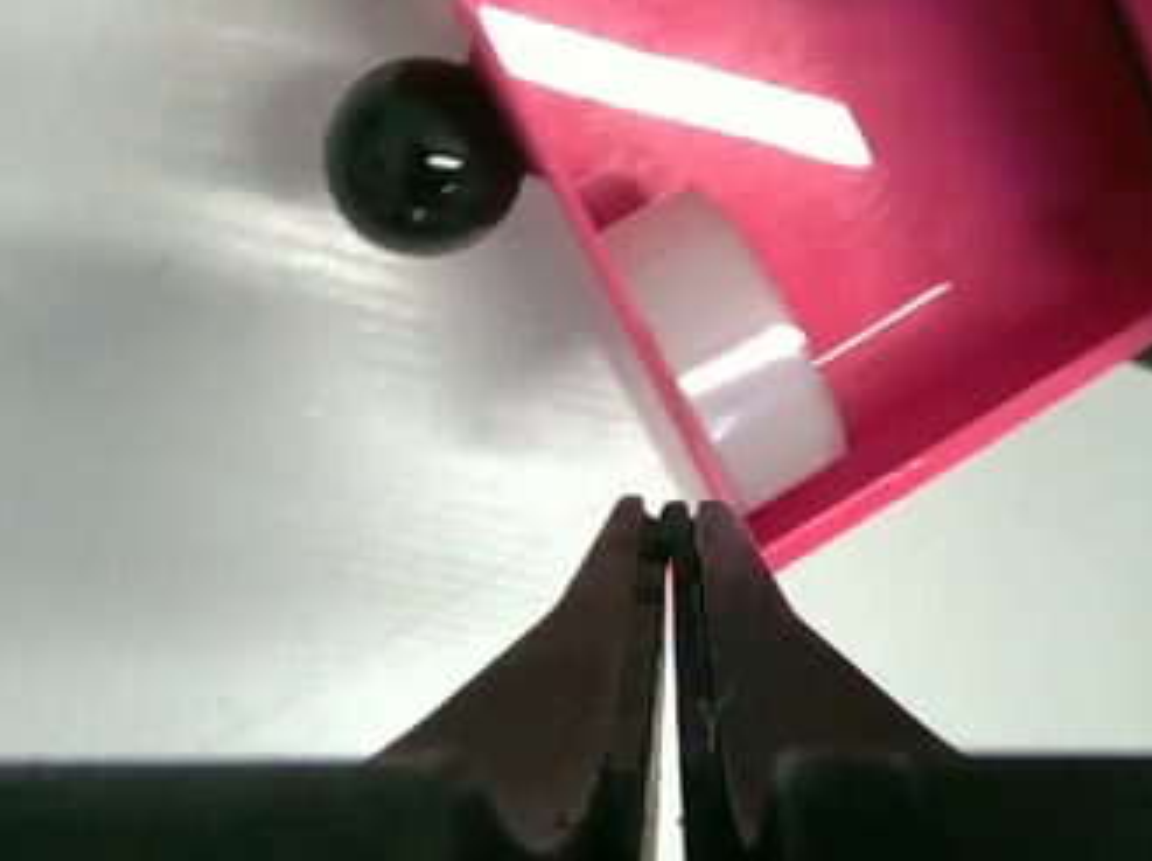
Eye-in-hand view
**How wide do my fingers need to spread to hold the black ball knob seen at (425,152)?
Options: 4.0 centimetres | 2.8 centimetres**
2.8 centimetres

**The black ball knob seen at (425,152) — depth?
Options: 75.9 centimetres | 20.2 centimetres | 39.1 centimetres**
20.2 centimetres

